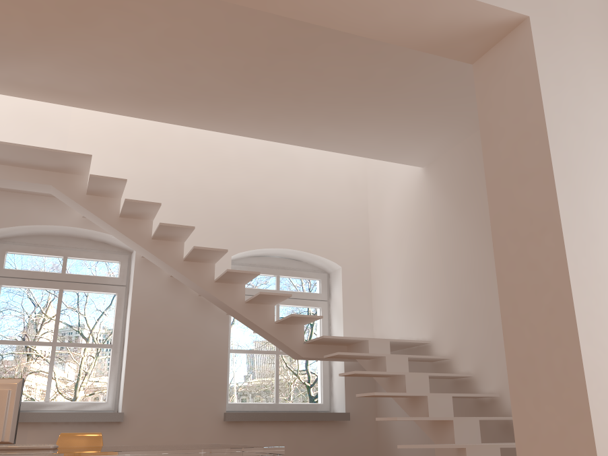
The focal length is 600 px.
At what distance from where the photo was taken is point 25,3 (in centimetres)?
372

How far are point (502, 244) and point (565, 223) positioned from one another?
0.42 m

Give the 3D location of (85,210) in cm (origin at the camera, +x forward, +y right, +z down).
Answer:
(533, -195, -16)

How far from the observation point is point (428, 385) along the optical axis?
16.0 ft

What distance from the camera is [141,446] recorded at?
4.34m

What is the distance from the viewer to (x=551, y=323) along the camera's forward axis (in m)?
2.86

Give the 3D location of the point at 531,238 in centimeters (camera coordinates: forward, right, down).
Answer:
(305, 116, 5)

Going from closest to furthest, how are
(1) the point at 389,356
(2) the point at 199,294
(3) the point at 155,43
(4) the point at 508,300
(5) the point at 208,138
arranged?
(4) the point at 508,300, (3) the point at 155,43, (1) the point at 389,356, (2) the point at 199,294, (5) the point at 208,138

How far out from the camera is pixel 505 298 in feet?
10.4

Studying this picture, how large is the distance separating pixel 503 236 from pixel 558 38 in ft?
3.74

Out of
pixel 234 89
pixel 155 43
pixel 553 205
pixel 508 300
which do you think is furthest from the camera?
pixel 234 89

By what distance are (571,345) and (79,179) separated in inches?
168

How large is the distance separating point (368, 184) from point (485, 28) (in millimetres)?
4002

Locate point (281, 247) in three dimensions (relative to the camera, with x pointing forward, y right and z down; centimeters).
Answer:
(664, -25, 22)

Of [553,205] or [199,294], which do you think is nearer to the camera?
[553,205]

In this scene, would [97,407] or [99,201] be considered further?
[97,407]

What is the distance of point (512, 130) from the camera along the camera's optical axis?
3.27 metres

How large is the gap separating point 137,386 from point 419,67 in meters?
3.83

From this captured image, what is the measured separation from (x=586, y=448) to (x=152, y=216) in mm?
3926

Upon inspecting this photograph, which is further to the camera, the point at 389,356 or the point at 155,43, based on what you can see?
the point at 389,356

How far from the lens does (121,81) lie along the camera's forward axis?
15.0 ft

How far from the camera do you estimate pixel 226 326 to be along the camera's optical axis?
6.15 m

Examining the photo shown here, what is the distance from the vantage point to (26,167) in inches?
204
